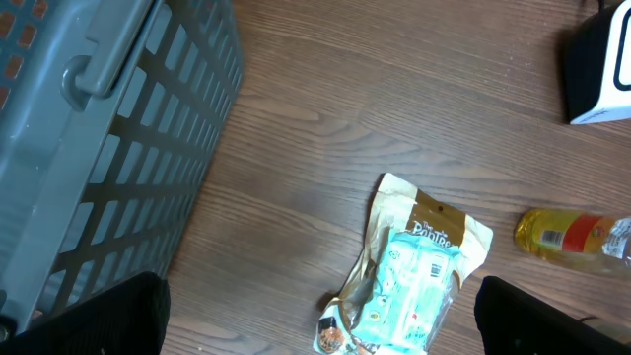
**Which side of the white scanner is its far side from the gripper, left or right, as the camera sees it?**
right

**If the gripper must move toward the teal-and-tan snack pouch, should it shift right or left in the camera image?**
right

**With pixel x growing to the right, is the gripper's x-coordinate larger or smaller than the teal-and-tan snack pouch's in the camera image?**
smaller

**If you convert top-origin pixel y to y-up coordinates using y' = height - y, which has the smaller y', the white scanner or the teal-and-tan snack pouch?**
the teal-and-tan snack pouch

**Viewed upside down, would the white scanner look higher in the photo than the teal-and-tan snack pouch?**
no

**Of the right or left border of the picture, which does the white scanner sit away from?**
left

